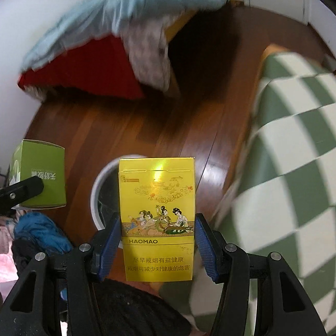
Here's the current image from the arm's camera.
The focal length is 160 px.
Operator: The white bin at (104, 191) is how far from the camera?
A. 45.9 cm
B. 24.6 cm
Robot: A
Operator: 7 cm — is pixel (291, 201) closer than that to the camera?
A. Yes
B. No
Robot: B
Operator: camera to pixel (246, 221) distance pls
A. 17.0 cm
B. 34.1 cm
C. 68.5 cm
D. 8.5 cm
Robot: A
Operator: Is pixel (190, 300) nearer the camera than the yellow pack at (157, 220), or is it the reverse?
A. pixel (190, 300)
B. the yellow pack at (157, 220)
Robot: B
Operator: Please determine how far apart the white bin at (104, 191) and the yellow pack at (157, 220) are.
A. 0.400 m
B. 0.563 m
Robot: A
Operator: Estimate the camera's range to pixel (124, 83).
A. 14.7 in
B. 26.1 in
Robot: B
